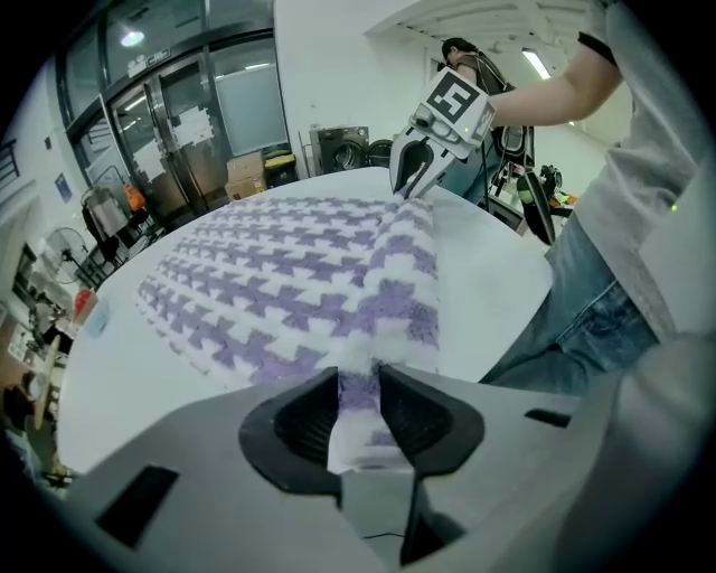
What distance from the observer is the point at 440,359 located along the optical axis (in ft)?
0.419

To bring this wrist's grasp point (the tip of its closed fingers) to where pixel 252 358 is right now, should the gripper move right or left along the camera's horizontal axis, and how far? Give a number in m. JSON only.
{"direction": "left", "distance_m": 0.100}

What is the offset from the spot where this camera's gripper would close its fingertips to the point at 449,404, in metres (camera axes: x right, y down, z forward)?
(0.027, -0.006, -0.055)

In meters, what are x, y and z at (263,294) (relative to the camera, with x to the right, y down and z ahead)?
(-0.104, 0.010, 0.167)

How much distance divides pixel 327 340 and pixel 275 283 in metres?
0.092

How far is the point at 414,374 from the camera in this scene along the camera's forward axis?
8.9 cm

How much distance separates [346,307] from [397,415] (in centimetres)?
9.7

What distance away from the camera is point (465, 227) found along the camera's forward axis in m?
0.265

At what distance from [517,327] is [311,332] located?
20.7 cm

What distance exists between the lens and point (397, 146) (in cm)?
22.7

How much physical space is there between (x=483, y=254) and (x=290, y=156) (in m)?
3.750

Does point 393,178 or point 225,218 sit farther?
point 225,218

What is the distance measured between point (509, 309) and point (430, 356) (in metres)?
0.123

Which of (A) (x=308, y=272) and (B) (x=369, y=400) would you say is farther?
(A) (x=308, y=272)

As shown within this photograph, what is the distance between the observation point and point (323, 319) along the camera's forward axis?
5.77 inches

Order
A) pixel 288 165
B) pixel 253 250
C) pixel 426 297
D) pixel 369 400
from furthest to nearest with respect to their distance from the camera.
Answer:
1. pixel 288 165
2. pixel 253 250
3. pixel 426 297
4. pixel 369 400

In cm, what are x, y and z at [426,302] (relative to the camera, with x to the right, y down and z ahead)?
(5.5, 1.5, 13.6)

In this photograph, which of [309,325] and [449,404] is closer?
[449,404]

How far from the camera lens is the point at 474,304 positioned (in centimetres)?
16.1

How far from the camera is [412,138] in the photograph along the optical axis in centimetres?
20.8

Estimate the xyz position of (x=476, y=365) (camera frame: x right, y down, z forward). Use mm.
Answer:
(98, 69, 121)

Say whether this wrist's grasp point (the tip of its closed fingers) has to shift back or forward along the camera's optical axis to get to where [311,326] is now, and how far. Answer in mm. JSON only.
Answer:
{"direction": "forward", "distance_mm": 33}

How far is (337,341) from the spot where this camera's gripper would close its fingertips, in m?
0.036

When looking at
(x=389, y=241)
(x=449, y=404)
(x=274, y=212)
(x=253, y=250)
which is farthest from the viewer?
(x=274, y=212)

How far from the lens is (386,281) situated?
5.75 inches

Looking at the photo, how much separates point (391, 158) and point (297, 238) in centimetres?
20.1

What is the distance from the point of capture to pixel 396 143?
0.227 m
